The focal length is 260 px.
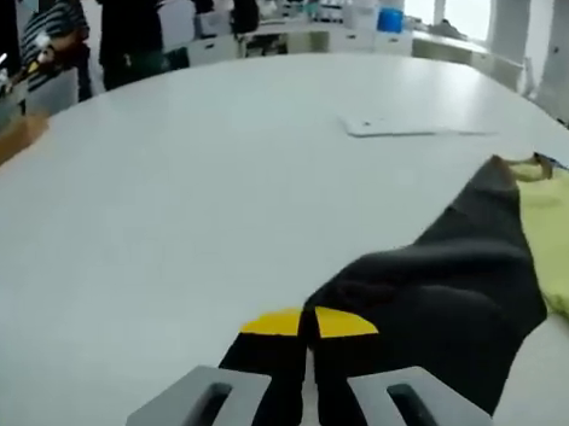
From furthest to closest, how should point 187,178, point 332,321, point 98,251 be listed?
point 187,178 → point 98,251 → point 332,321

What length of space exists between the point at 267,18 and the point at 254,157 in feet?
18.647

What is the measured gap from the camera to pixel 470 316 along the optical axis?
4.67 inches

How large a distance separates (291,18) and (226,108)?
518.1 centimetres

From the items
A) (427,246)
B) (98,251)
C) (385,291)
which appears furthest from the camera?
(98,251)

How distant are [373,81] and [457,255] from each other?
0.465 m

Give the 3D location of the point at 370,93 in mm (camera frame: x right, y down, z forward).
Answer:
(157, -223, 422)

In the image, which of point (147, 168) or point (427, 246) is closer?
point (427, 246)

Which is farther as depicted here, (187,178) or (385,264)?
(187,178)

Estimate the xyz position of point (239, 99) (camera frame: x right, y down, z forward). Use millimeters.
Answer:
(-84, -205, 431)

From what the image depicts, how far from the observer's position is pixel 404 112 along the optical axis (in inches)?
14.02

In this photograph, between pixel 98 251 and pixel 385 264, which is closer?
pixel 385 264

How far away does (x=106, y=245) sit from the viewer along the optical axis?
20.3 centimetres

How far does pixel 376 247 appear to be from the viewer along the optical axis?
0.598 ft

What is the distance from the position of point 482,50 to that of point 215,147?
336.9cm

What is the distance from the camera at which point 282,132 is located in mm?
323

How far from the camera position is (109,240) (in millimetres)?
208

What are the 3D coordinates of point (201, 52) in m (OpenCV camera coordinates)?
(-0.682, -1.236, 1.649)

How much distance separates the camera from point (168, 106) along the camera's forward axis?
1.500ft

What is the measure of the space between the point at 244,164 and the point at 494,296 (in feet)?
0.863

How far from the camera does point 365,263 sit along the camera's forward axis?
153mm

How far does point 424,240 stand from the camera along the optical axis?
17.2cm

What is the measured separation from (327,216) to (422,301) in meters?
0.104
